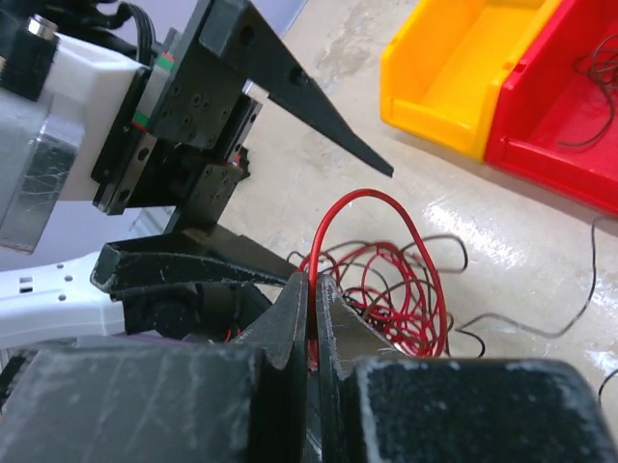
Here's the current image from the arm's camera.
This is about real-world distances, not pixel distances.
[INFO] d(the spot at <118, 54>, the spot at <116, 140>): 1.3 in
[INFO] the spot at <116, 140> depth (from camera): 5.9 in
[INFO] real distance the spot at <109, 155> to the spot at <52, 333>: 9.3 in
